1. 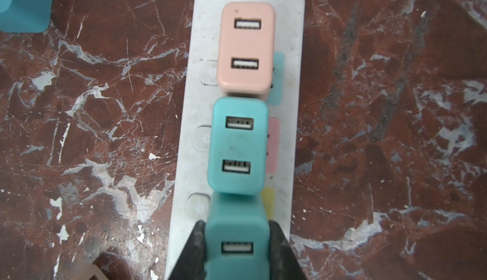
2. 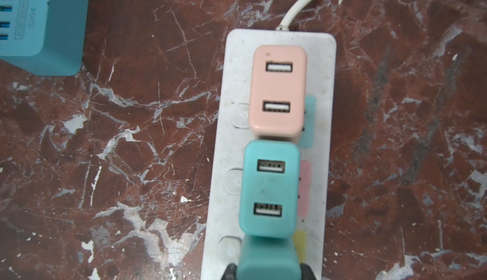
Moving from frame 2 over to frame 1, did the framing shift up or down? down
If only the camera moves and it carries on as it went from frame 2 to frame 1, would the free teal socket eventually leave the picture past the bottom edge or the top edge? the top edge
